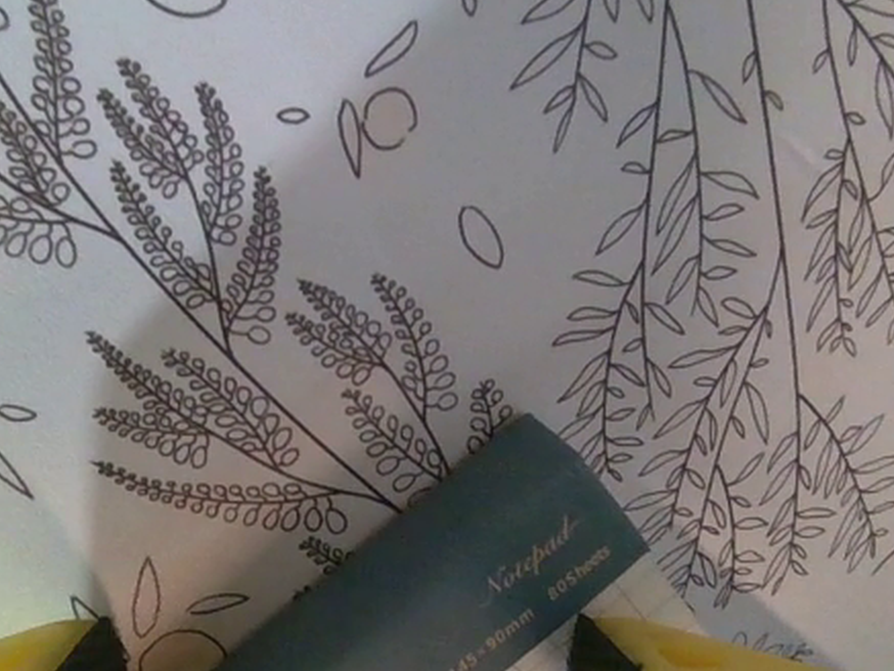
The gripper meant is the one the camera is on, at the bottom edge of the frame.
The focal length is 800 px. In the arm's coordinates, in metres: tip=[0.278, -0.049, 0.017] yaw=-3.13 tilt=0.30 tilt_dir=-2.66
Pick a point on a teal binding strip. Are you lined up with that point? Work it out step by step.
Teal binding strip: pixel (389, 620)
Going straight down, the gripper lands at: (349, 657)
Gap right in the picture ≈ 0.003 m
Gap up in the picture ≈ 0.008 m
Picture right, in the arm's axes = (cos(yaw), sin(yaw)) = (cos(-3.13), sin(-3.13)) = (-1.000, -0.012)
Picture up, in the arm's axes = (-sin(yaw), cos(yaw)) = (0.012, -1.000)
Move = gap right × picture right + gap up × picture up = 0.003 × (-1.000, -0.012) + 0.008 × (0.012, -1.000) = (-0.003, -0.008) m
New position = tip + move = (0.278, -0.049) + (-0.003, -0.008) = (0.275, -0.057) m
Distance to move = √((-0.003)² + (-0.008)²) = 0.009 m
Lined up (within 0.02 m)? 0.009 < 0.02, so yes
